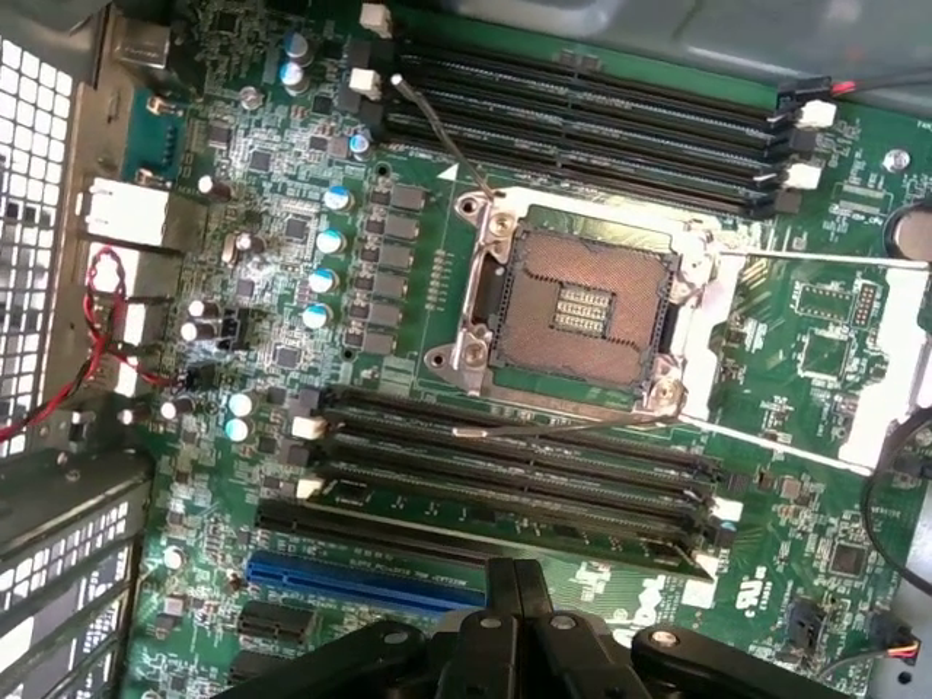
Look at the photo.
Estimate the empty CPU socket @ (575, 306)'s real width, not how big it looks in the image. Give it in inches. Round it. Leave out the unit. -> 2
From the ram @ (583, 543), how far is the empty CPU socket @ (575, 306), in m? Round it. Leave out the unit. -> 0.08
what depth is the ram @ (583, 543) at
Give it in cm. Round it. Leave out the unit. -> 20
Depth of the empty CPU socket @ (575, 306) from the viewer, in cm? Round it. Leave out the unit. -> 21
